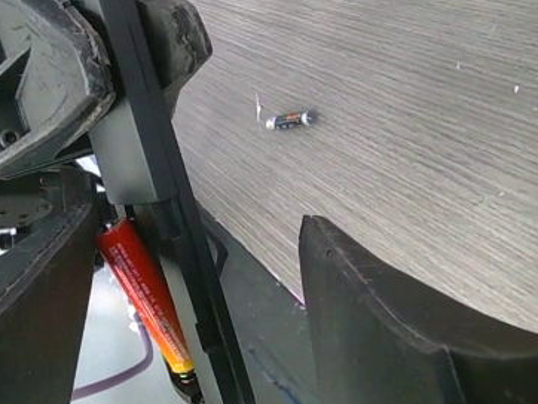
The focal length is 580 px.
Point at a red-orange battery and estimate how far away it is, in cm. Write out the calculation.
Pixel: (121, 245)
Edge pixels: (111, 228), (192, 366)
Span in the image = √((192 - 111)² + (366 - 228)²) = 160 px
Physical span ≈ 4.1 cm
Distance from the camera = focal length · physical span / span in the image = 580 · 4.1 / 160 = 14.9 cm
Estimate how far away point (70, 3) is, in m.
0.132
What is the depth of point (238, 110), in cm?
45.8
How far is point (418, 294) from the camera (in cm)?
9.1
